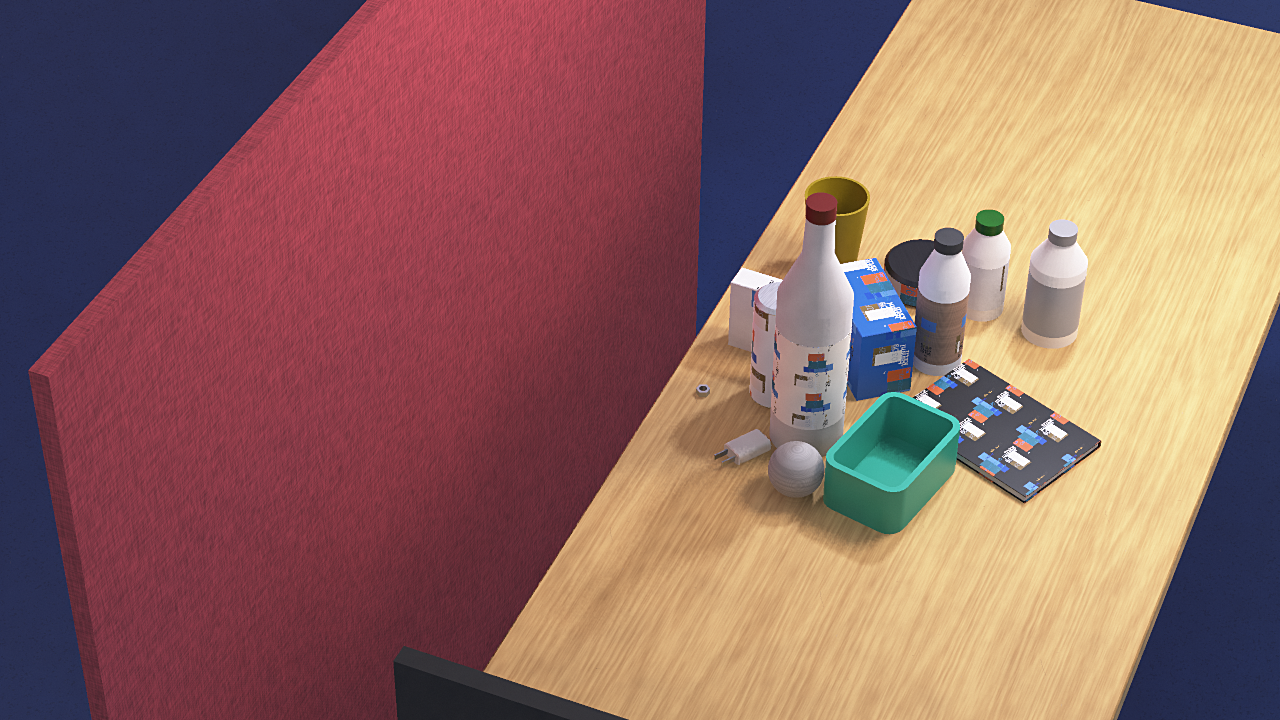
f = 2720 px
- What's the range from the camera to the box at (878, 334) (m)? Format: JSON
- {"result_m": 2.79}
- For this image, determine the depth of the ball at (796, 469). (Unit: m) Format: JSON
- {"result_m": 2.69}
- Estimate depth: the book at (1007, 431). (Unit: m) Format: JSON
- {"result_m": 2.79}
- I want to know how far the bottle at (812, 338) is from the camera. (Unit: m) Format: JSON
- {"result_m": 2.67}
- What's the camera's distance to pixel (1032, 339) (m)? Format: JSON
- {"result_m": 2.91}
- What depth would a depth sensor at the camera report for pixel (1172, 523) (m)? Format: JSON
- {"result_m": 2.71}
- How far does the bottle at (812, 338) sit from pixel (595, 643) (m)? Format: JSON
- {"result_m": 0.37}
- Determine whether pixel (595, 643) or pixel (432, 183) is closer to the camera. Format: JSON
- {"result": "pixel (595, 643)"}
